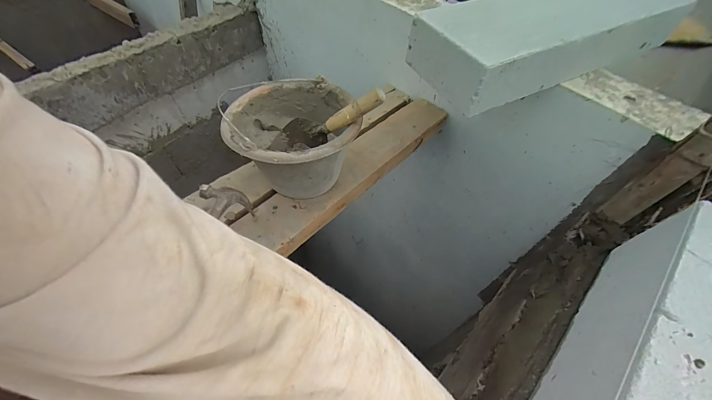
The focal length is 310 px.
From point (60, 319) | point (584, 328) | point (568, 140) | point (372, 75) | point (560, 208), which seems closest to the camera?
point (60, 319)

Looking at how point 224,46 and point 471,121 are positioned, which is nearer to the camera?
point 471,121

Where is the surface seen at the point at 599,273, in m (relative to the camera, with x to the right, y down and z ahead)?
(0.453, 0.138, 0.568)

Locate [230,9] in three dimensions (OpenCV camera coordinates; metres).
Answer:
(-0.476, -0.721, 1.157)

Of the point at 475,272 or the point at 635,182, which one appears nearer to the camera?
the point at 635,182

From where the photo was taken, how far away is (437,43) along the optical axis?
0.537 m

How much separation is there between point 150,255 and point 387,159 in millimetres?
617

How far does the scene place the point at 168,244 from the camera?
5.45 inches

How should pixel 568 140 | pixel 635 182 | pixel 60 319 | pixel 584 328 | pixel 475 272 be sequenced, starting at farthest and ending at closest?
pixel 475 272 > pixel 568 140 > pixel 635 182 > pixel 584 328 > pixel 60 319

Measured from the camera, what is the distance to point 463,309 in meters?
1.302

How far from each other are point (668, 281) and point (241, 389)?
506 millimetres

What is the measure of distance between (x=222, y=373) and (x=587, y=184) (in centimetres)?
80.2

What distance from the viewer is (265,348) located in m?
0.139

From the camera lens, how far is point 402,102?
87.0 cm

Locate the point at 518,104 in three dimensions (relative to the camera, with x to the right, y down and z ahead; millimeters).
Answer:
(372, -218, 699)

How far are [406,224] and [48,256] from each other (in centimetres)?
129.1

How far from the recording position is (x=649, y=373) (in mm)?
323

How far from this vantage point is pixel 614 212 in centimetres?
63.8

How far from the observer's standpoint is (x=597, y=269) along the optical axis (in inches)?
22.95

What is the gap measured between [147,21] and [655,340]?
2.851 metres

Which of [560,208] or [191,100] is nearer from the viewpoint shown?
[560,208]

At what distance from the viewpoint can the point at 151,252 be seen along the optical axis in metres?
0.133

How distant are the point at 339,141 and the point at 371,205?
0.981m
